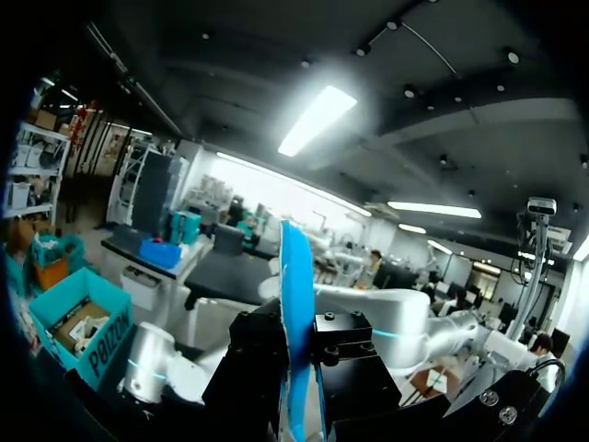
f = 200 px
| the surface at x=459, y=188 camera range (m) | 3.53 |
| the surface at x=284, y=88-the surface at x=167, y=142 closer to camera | surface at x=284, y=88 |
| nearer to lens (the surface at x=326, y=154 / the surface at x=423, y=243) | surface at x=326, y=154 |
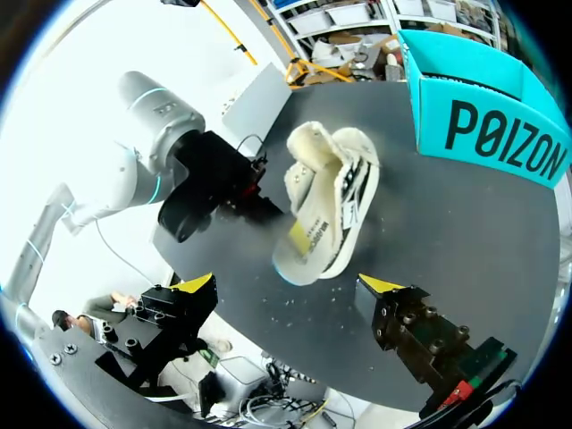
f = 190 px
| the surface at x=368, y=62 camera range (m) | 1.09 |
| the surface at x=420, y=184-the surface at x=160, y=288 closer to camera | surface at x=160, y=288 |
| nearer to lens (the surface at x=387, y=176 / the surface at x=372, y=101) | surface at x=387, y=176 |
